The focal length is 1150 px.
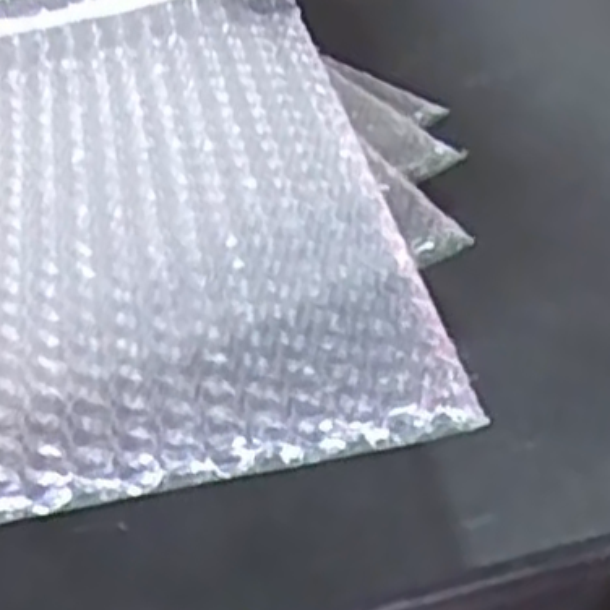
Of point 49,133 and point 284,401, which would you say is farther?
point 49,133

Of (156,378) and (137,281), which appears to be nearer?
(156,378)

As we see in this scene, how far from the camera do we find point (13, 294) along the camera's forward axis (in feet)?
1.135

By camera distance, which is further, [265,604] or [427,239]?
[427,239]

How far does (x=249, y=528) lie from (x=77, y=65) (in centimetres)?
23.2

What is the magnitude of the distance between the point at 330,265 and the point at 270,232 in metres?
0.026

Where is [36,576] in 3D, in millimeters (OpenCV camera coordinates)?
(-70, 71, 305)

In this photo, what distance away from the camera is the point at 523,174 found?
0.418 metres

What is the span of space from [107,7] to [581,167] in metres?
0.221

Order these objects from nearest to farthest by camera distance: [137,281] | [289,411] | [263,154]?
[289,411], [137,281], [263,154]

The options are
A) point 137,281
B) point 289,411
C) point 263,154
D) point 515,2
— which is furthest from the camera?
point 515,2

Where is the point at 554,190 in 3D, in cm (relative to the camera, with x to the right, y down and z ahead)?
(8.9, -4.1, 40.8)

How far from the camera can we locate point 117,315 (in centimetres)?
33.0

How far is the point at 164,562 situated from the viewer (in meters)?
0.304

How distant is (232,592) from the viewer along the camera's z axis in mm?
295

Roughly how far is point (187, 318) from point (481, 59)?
0.711 feet

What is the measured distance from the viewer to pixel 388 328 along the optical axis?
308 millimetres

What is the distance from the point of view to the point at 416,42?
0.496 m

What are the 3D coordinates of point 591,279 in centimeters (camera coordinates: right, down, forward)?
(9.4, -0.8, 37.2)

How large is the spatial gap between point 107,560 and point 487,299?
0.145 metres

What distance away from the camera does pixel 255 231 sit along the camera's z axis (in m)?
0.351

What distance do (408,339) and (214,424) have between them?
55 mm

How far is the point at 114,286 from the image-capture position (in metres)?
0.340
